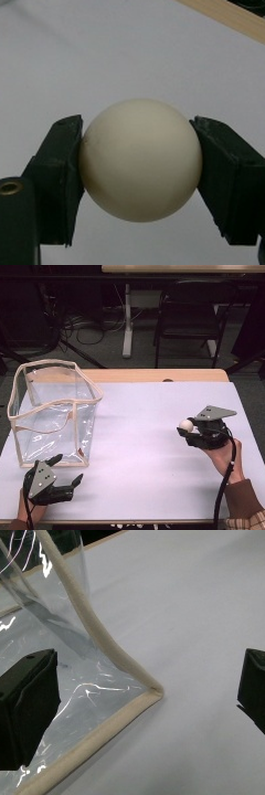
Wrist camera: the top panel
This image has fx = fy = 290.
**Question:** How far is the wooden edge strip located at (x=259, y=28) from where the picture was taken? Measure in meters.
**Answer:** 0.404 m.

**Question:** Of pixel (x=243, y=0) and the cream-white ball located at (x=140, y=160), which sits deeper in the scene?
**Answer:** Pixel (x=243, y=0).

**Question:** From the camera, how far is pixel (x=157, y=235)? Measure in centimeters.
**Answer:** 20.4 cm.

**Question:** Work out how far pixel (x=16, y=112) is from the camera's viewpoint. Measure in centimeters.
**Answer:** 24.6 cm.

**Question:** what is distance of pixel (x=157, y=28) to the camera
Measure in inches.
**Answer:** 13.4 in.

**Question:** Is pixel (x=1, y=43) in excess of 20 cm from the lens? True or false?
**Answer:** True.

